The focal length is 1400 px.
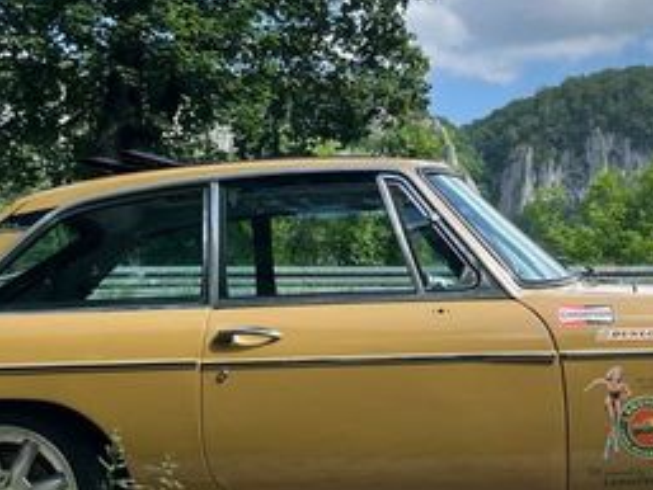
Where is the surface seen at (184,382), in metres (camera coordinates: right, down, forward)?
(-0.49, 0.47, 4.83)

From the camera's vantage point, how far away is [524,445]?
4.70 metres

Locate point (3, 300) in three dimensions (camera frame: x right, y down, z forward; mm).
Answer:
(-1176, 202, 5137)

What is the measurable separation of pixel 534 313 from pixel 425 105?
89.9 feet

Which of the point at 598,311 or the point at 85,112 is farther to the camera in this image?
the point at 85,112

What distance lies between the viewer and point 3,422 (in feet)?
16.0

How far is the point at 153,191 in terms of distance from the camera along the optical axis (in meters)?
5.28

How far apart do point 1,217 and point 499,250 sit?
6.11 feet

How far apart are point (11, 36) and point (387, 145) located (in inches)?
344

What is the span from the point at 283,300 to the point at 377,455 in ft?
2.13

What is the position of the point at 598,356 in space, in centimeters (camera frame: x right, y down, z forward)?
(92, 38, 473)

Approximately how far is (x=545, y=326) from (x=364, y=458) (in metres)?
0.76

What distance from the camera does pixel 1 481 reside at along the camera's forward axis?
4.86m

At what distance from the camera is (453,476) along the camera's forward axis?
4.73 meters

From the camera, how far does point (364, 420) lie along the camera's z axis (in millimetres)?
4749

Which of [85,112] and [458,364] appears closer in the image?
[458,364]

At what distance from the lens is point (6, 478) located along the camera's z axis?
4.87m

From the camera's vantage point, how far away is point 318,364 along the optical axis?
4788mm

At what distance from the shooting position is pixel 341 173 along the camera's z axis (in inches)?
206

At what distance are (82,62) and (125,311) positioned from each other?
24.2 metres
